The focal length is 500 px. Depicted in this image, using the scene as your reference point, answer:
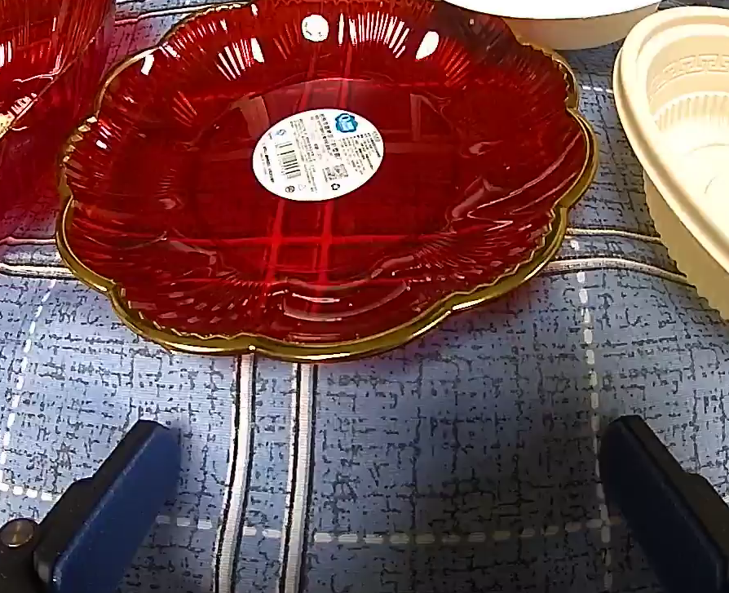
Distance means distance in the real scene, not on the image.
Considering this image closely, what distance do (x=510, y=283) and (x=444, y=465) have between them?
44mm

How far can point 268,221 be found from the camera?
0.478ft

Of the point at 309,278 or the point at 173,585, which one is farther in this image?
the point at 309,278

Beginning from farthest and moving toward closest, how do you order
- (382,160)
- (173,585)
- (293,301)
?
(382,160), (293,301), (173,585)

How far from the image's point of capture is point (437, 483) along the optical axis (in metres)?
0.108

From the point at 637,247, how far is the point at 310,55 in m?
0.134

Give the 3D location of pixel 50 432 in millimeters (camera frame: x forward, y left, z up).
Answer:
(117, 88, -39)

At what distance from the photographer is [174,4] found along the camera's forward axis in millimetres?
212

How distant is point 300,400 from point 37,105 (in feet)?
0.397

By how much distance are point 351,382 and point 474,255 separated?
0.143 feet

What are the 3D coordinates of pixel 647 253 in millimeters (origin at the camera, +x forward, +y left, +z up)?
(137, -88, 13)

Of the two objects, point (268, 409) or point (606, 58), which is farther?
point (606, 58)

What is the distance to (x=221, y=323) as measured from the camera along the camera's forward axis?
0.370 ft

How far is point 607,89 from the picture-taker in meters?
0.171

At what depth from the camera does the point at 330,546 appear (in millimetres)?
102

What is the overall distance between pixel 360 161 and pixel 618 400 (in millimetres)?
105

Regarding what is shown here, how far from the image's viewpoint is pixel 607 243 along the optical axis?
138mm

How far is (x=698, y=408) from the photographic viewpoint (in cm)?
11.3

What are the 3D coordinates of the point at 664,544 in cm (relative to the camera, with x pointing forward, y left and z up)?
(7.2, -5.5, -4.7)

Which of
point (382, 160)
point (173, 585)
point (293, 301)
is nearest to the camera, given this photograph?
point (173, 585)

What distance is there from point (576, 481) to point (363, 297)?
0.069 metres

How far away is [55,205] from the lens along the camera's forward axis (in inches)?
6.07

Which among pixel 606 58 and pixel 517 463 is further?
pixel 606 58
